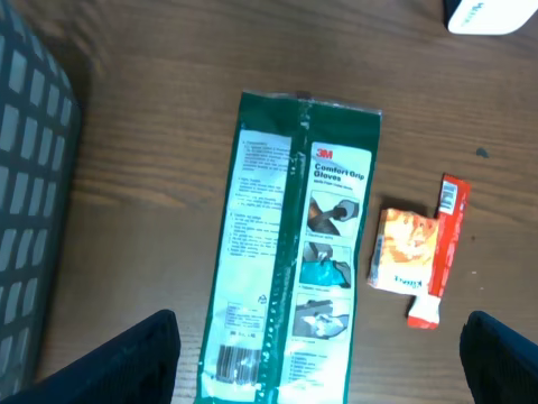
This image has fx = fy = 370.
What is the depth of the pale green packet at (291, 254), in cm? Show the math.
True size: about 12.8 cm
Edge pixels: (219, 246), (357, 263)
Size in the image = sqrt((357 - 219)^2 + (263 - 246)^2) = 139 px
Distance = focal length * true size / size in the image = 370 * 12.8 / 139 = 34.1 cm
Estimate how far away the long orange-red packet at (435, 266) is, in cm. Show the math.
True size: about 15.5 cm
Edge pixels: (421, 328), (457, 179)
Size in the image = sqrt((457 - 421)^2 + (328 - 179)^2) = 153 px
Distance = focal length * true size / size in the image = 370 * 15.5 / 153 = 37.5 cm
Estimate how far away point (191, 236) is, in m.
0.335
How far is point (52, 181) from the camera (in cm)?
27.2
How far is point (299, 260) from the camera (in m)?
0.333
